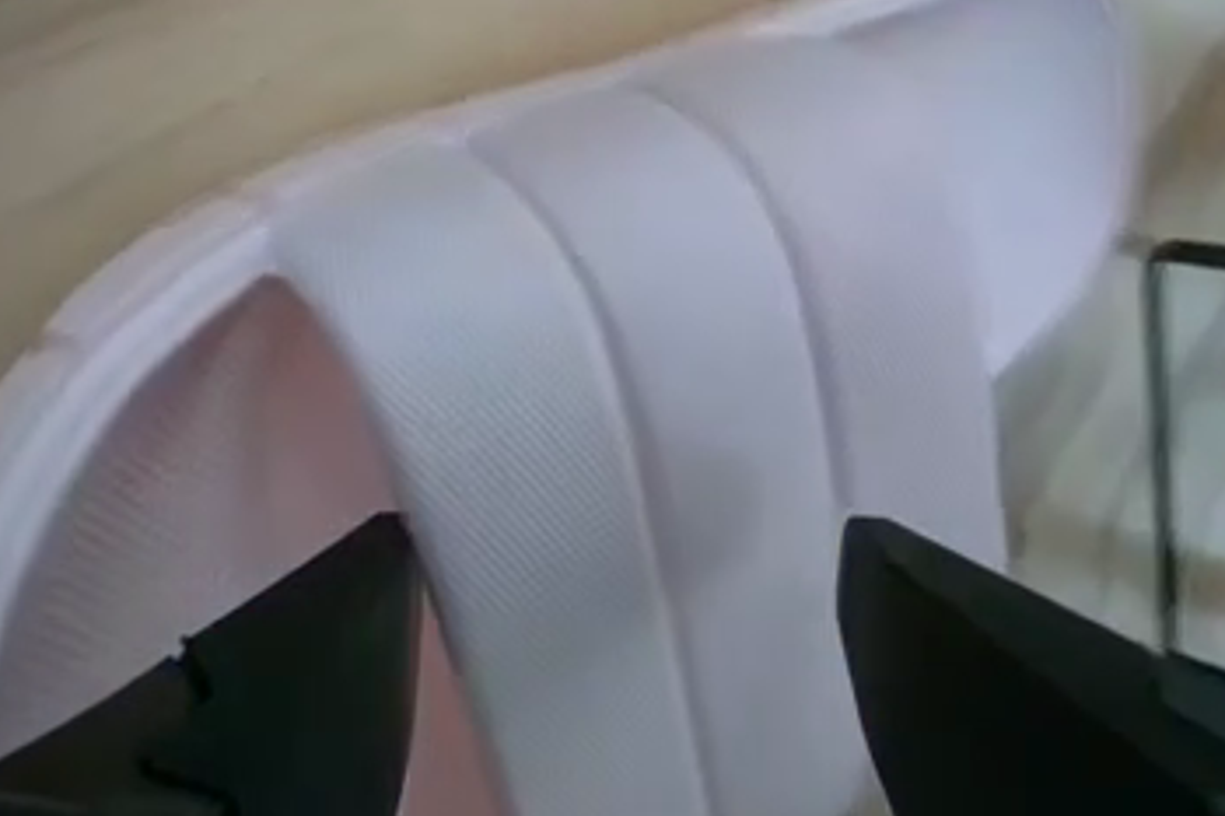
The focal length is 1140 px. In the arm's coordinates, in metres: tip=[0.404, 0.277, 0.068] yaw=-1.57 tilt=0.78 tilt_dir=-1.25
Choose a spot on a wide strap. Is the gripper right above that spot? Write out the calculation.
Wide strap: at (624, 390)
Going straight down, the gripper lands at: (605, 553)
Error right in the image ≈ 0.002 m
Error up in the image ≈ 0.016 m
Image right, in the arm's axes = (cos(yaw), sin(yaw)) = (cos(-1.57), sin(-1.57)) = (0.001, -1.000)
Image up, in the arm's axes = (-sin(yaw), cos(yaw)) = (1.000, 0.001)
Move = error right × image right + error up × image up = 0.002 × (0.001, -1.000) + 0.016 × (1.000, 0.001) = (0.016, -0.002) m
Goal = tip + move = (0.404, 0.277) + (0.016, -0.002) = (0.420, 0.275) m
Length of the move = √(0.016² + (-0.002)²) = 0.016 m
Lined up (within 0.02 m)? 0.016 < 0.02, so yes
